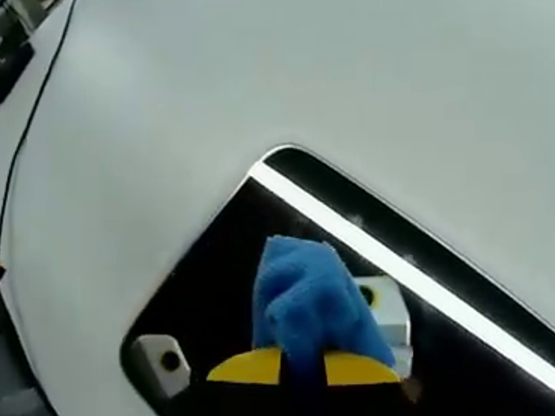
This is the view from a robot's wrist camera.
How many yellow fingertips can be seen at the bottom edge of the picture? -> There are two yellow fingertips.
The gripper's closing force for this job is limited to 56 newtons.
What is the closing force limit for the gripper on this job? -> The closing force limit is 56 newtons.
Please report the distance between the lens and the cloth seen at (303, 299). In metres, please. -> 0.102
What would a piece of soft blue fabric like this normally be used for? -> Wiping and cleaning surfaces.
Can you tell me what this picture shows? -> A bunched blue cloth is at a gripper's yellow fingertips, over a shiny black panel with rounded corners and a bright white stripe on a pale surface.
